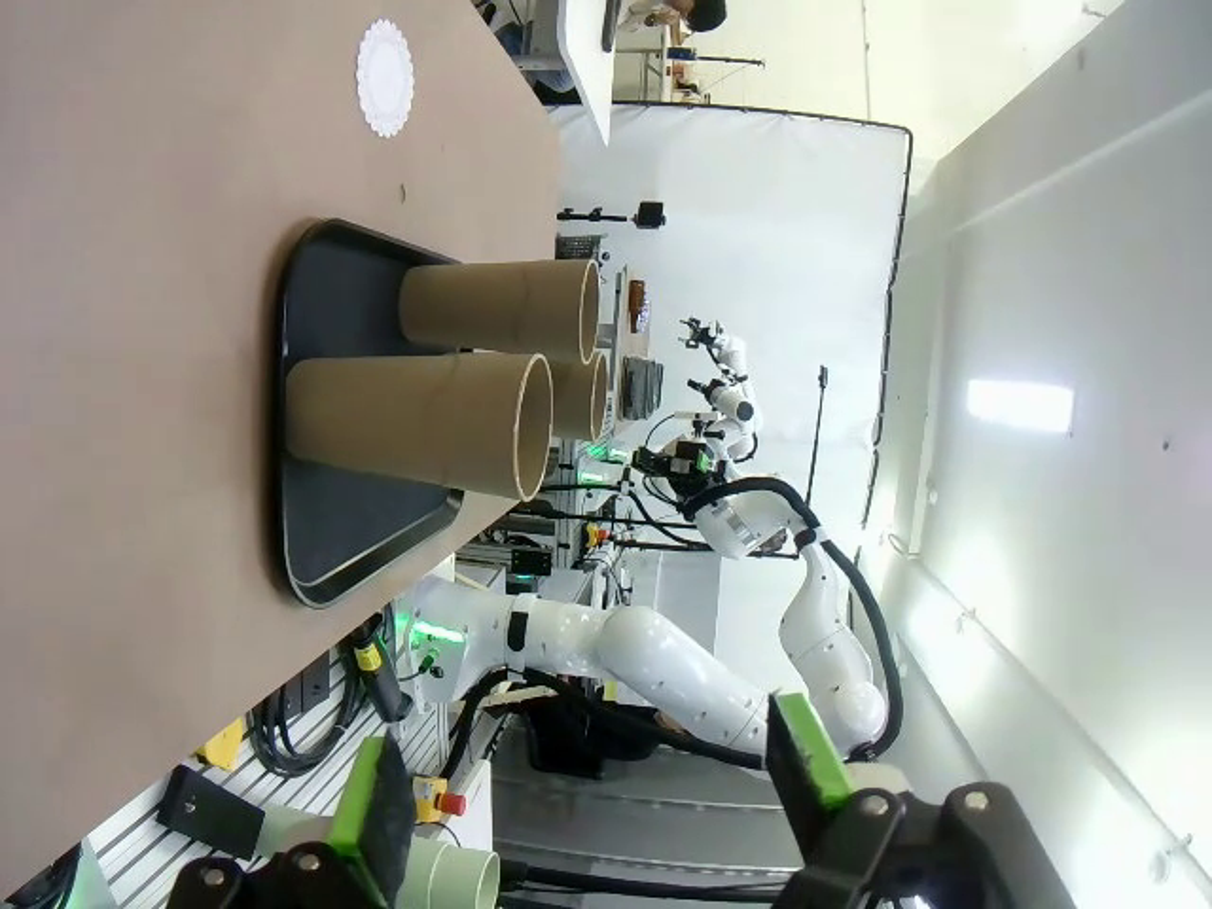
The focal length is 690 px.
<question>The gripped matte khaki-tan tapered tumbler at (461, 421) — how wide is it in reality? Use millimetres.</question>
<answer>71mm</answer>
